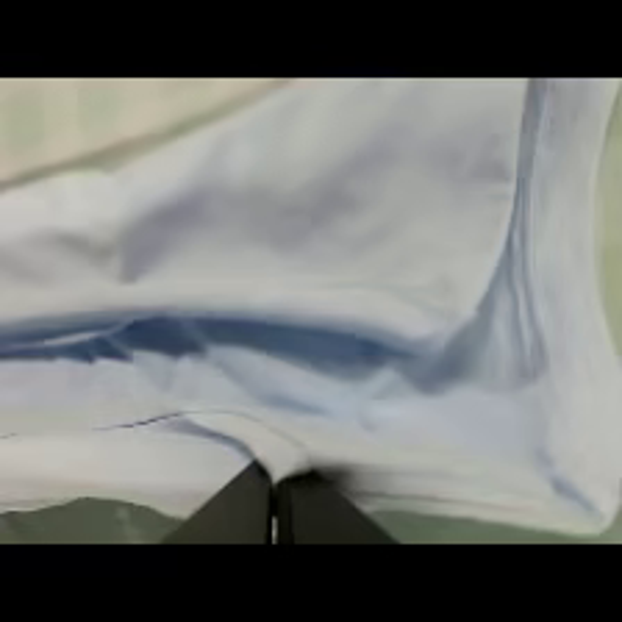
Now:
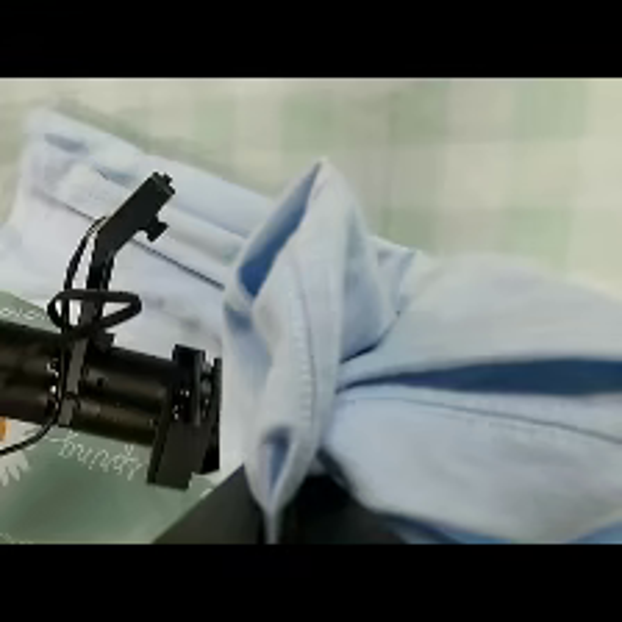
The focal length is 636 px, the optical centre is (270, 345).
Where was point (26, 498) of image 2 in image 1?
out of view
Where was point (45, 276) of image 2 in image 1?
out of view
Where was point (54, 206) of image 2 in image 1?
out of view
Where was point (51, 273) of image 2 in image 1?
out of view
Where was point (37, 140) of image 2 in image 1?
out of view
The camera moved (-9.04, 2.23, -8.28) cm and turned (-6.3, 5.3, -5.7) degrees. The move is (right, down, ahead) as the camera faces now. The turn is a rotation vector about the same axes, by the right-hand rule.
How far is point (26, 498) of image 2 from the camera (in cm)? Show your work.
Match in image 1: out of view, so can't triangulate
Depth ≈ 59.8 cm
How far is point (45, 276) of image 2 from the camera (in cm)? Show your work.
Match in image 1: out of view, so can't triangulate
Depth ≈ 58.9 cm
